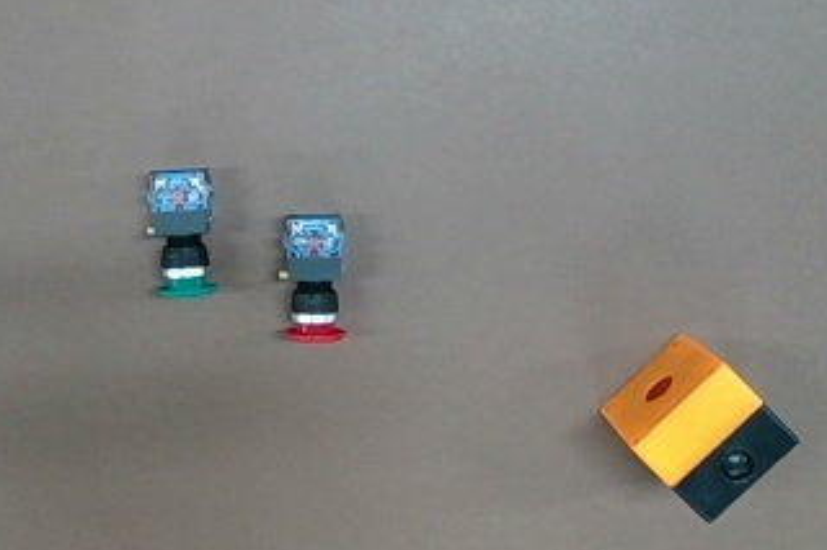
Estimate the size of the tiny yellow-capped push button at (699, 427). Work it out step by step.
Real size ≈ 8.8 cm
Edge pixels: (644, 370), (751, 482)
Size in the image = √((751 − 644)² + (482 − 370)²) = 155 px
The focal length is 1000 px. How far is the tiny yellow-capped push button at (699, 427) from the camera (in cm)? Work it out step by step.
Depth = focal length × real size / size in the image = 1000 × 8.8 / 155 = 56.8 cm
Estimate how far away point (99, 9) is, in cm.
61.4
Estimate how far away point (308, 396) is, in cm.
64.3
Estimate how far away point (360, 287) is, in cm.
63.3
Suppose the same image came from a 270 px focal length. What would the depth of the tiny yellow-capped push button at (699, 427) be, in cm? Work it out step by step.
Depth = focal length × real size / size in the image = 270 × 8.8 / 155 = 15.3 cm
